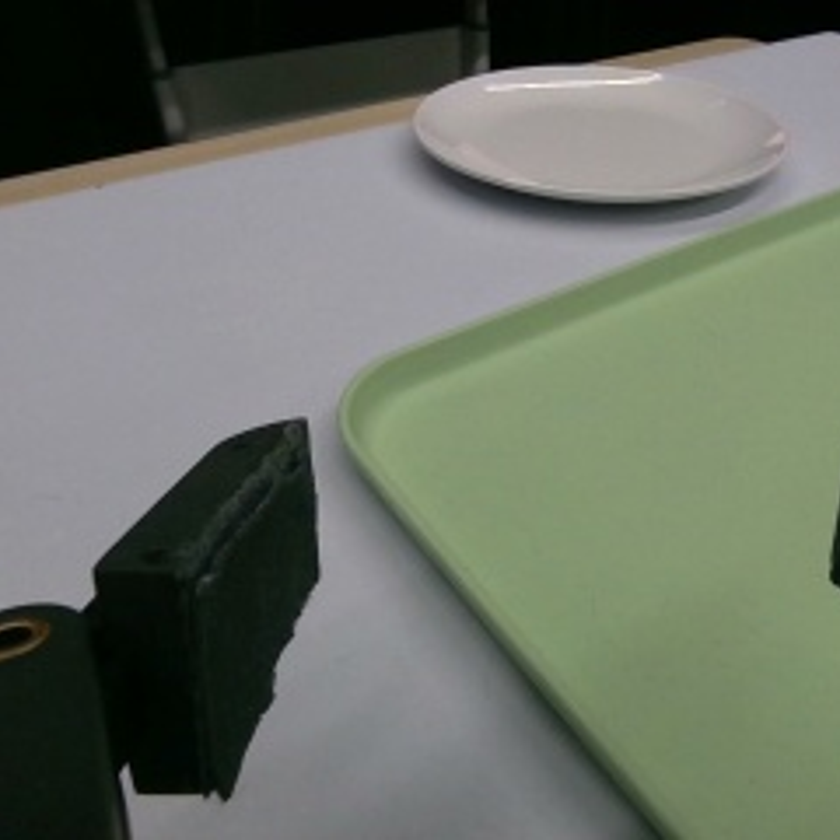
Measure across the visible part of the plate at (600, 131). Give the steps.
Real span ≈ 20.1 cm
Opposite edges: (414, 120), (784, 147)
Apparent span = √((784 - 414)² + (147 - 120)²) = 371 px
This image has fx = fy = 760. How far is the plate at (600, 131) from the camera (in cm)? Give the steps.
Depth = focal length × real span / apparent span = 760 × 20.1 / 371 = 41.2 cm
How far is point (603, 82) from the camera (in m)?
0.49
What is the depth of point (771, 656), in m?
0.18
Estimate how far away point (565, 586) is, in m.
0.20
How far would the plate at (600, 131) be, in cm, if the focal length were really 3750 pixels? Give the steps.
Depth = focal length × real span / apparent span = 3750 × 20.1 / 371 = 203.2 cm
